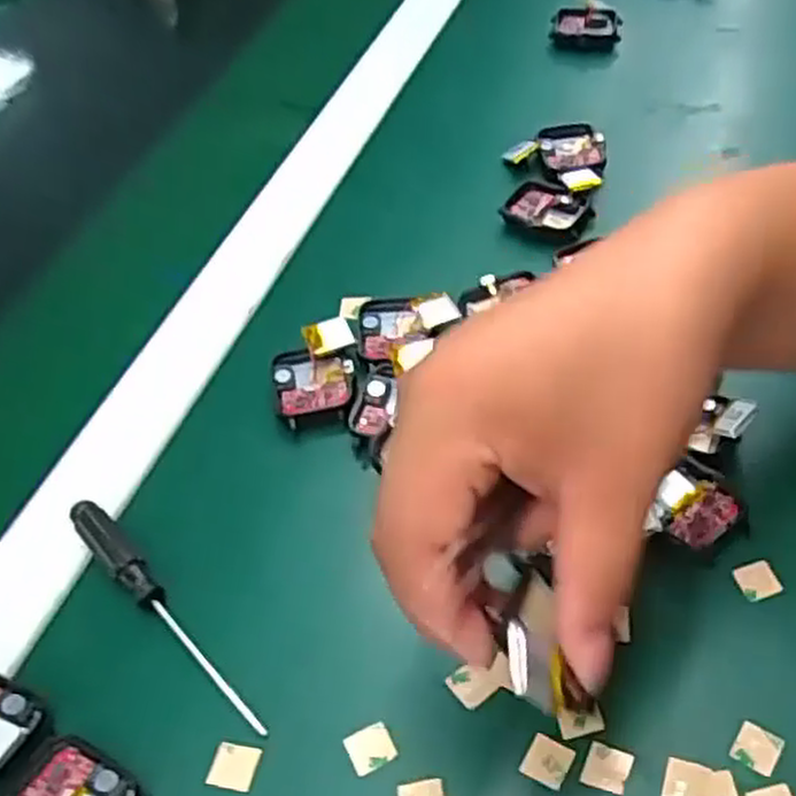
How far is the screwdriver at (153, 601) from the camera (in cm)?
33.1
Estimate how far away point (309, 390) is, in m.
0.392
